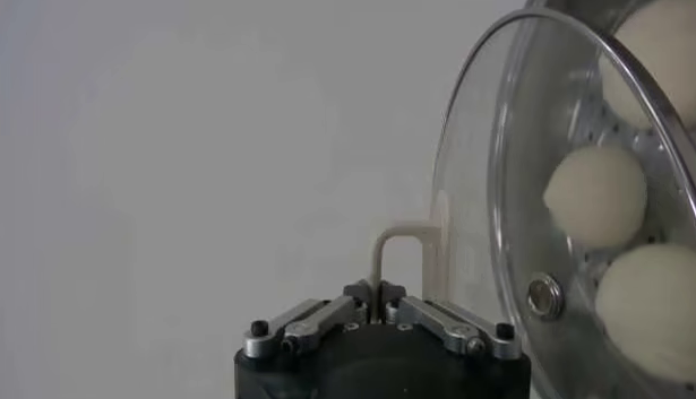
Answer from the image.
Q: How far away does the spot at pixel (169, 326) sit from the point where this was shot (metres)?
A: 0.545 metres
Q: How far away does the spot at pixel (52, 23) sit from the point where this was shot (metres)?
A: 0.552 metres
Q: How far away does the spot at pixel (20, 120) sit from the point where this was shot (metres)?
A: 0.557 metres
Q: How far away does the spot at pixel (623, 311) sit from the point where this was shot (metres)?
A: 0.196 metres
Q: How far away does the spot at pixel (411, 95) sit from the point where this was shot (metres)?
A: 0.538 metres
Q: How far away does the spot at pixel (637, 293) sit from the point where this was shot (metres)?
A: 0.191 metres
